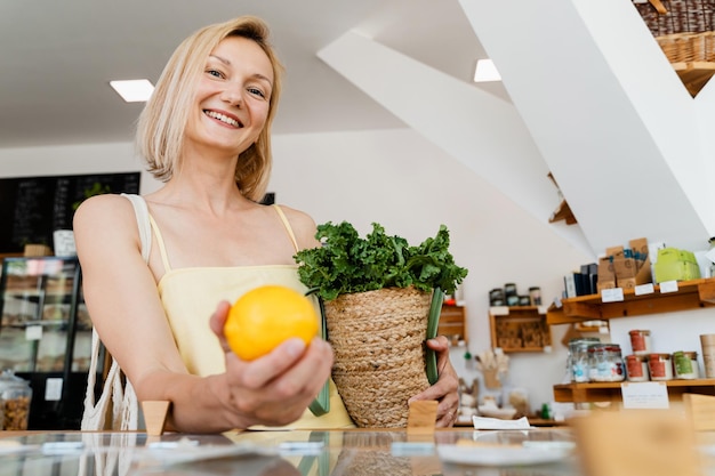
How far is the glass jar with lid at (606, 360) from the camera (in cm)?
265.2
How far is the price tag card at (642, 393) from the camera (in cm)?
249.8
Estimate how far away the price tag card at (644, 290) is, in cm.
244.3
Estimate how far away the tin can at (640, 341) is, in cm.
264.3
